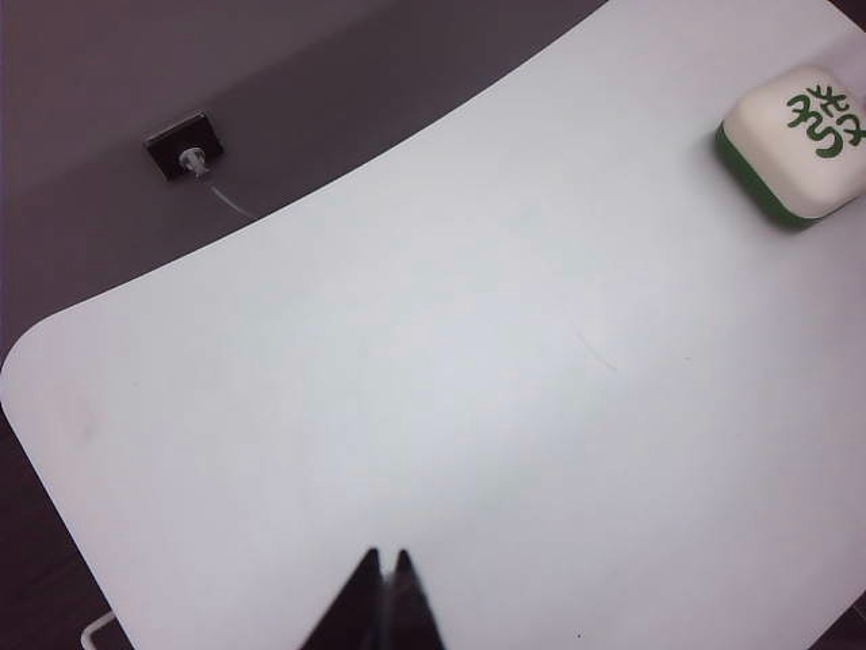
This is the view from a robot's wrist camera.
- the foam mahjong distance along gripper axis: 37.2 cm.
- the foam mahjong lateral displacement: Right 25.0 cm.
